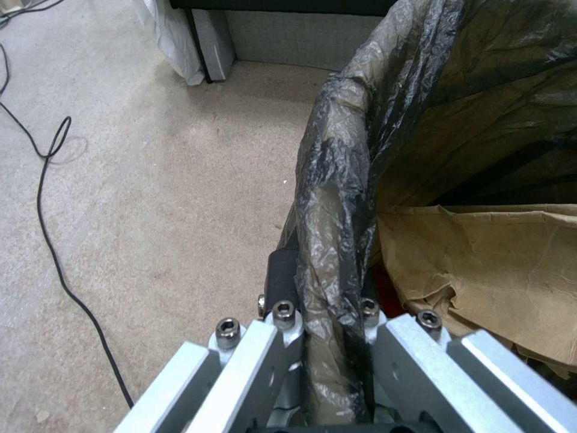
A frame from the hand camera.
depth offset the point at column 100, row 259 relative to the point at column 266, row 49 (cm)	-23
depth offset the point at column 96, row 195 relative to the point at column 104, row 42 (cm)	-34
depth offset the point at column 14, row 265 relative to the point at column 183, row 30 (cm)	-12
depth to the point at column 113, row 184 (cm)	68
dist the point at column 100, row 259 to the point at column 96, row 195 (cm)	15
